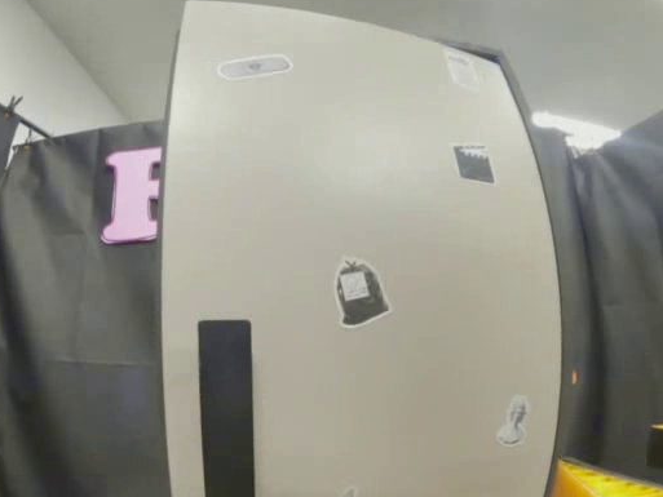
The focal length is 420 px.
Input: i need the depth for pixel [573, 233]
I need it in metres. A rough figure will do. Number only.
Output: 0.98
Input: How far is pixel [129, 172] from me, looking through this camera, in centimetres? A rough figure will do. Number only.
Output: 81
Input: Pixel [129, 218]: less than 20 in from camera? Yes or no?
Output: no
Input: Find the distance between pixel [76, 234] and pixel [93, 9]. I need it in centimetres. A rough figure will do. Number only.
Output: 167
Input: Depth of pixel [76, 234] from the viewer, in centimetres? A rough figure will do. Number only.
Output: 78
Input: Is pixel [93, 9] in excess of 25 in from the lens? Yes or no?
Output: yes
